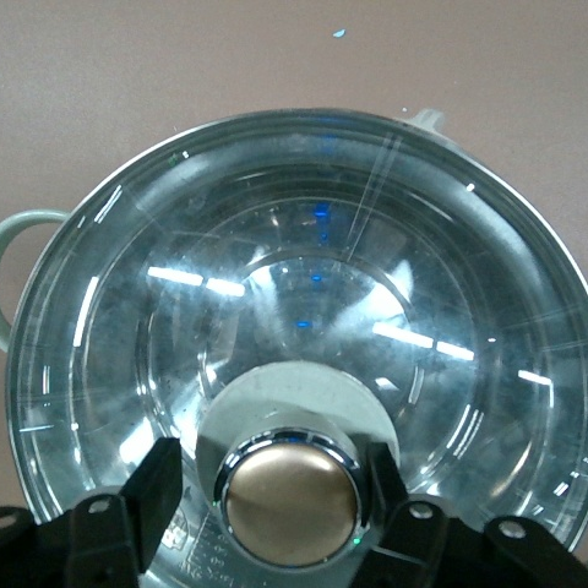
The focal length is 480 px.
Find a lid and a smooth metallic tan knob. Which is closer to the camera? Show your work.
Lid: pixel (339, 241), depth ≈ 26.1 cm
Smooth metallic tan knob: pixel (290, 499), depth ≈ 13.2 cm
Comparison: 13.2 < 26.1
Closer to the camera: smooth metallic tan knob
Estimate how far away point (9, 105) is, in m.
0.312
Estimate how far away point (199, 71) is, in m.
0.301
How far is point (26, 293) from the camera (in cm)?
18.3
